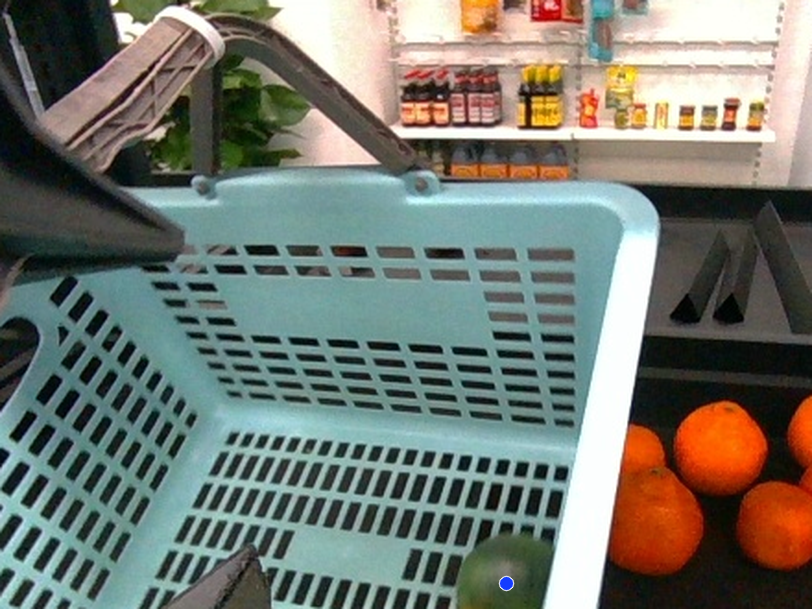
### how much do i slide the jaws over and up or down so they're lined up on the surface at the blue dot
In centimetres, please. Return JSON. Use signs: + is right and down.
{"right_cm": -0.3, "down_cm": 22.6}

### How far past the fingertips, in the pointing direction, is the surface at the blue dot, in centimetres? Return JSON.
{"estimate_cm": 23.0}

